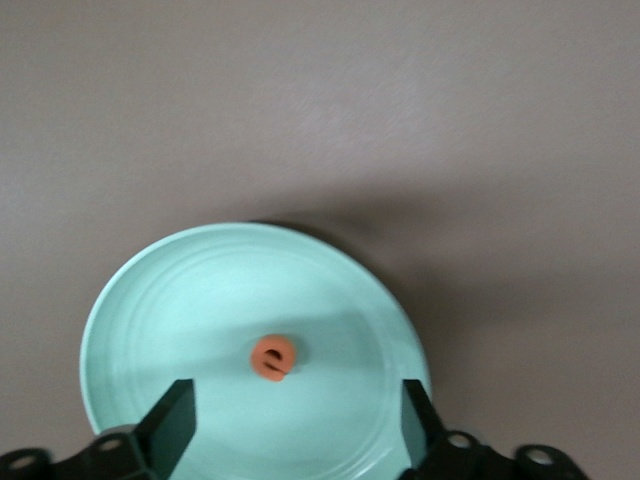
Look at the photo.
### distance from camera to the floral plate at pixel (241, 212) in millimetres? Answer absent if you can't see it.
absent

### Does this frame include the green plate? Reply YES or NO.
YES.

